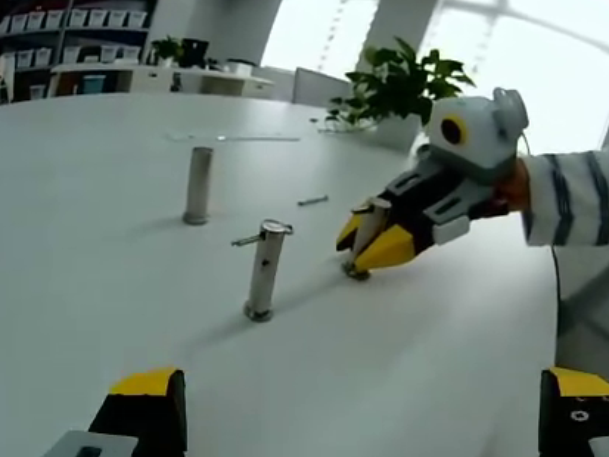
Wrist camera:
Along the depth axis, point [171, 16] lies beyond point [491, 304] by 366cm.
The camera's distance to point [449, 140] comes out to 24cm.
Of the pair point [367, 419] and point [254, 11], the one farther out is point [254, 11].
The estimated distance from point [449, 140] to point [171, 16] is 552cm.
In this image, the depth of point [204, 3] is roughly 419cm.
